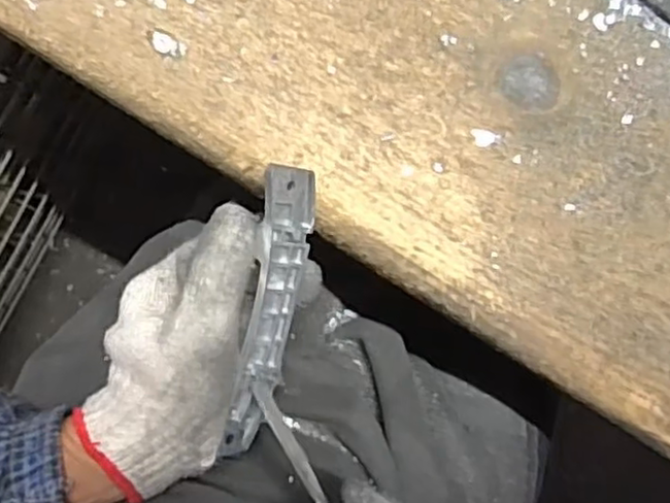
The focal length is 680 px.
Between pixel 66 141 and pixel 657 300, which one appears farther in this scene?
pixel 66 141

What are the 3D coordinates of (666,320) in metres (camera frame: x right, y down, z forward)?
(0.184, 0.038, 0.379)

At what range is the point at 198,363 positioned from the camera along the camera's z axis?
328 millimetres

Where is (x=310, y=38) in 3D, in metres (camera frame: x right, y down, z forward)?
(-0.012, -0.109, 0.350)

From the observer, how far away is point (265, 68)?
34.6 centimetres

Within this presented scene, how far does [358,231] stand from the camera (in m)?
0.36

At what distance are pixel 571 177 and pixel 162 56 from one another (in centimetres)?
22.5

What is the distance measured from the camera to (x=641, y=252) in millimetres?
377

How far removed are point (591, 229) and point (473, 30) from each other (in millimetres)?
125

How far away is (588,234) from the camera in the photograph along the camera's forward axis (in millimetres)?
373

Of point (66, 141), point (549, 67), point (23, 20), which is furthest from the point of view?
point (66, 141)

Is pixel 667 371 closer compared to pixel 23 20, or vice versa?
pixel 23 20

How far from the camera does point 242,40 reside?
344 millimetres

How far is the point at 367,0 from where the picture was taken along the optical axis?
1.157 feet

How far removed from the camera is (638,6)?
37.0 centimetres

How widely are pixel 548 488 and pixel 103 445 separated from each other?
994 millimetres

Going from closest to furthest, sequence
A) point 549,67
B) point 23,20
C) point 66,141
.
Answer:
point 23,20 → point 549,67 → point 66,141

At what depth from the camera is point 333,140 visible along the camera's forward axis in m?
0.35

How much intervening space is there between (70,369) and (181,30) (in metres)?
0.24

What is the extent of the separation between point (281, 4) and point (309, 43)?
2.4cm

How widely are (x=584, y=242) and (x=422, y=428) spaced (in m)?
0.16

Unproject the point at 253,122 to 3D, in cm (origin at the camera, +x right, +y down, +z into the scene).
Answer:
(-4.2, -6.6, 34.6)
